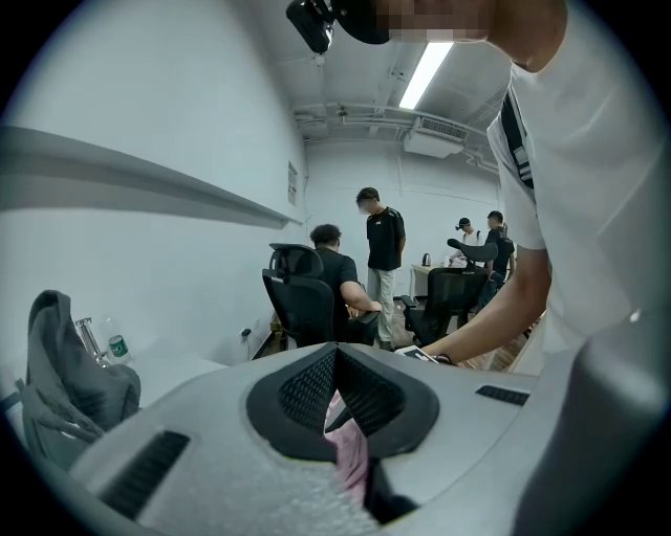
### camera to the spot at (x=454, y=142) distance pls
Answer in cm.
186

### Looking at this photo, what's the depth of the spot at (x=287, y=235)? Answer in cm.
216

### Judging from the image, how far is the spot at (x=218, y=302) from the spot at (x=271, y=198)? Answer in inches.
39

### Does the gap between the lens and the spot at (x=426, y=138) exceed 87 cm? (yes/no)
yes

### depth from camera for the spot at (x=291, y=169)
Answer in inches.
76

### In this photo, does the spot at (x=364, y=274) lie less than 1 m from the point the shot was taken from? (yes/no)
no

